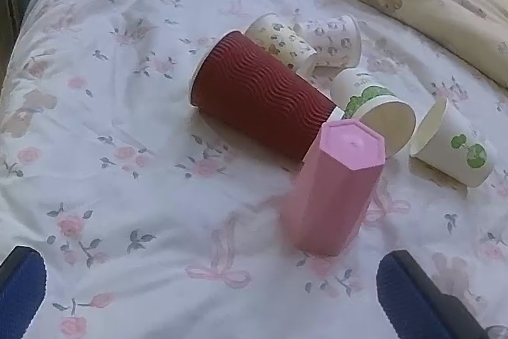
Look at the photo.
Prompt: Quick one: is the pink cup at column 329, row 197 under 3.6cm wide?
A. No B. Yes
Response: A. No

Prompt: Which lies at a shorter distance from the camera: the red ribbed cup at column 240, row 85 or the pink cup at column 329, row 197?
A. the pink cup B. the red ribbed cup
Response: A. the pink cup

